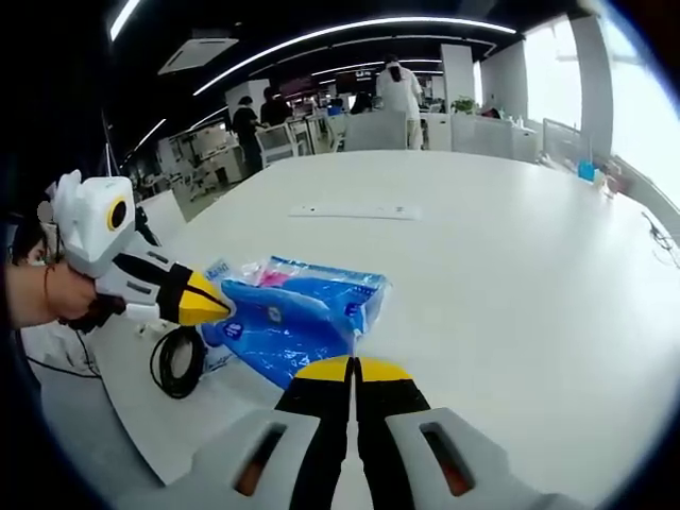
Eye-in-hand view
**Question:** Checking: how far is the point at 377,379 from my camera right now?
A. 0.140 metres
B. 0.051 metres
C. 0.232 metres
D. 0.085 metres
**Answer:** D. 0.085 metres

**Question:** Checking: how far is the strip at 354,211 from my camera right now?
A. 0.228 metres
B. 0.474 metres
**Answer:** B. 0.474 metres

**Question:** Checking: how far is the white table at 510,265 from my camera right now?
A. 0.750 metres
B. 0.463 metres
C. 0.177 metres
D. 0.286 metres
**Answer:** D. 0.286 metres

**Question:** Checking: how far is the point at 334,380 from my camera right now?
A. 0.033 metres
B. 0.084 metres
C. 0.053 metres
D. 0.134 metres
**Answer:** B. 0.084 metres

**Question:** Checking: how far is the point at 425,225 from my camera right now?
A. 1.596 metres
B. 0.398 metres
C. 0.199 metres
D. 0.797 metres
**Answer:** B. 0.398 metres

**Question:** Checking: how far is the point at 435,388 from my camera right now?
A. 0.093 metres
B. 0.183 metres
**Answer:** B. 0.183 metres

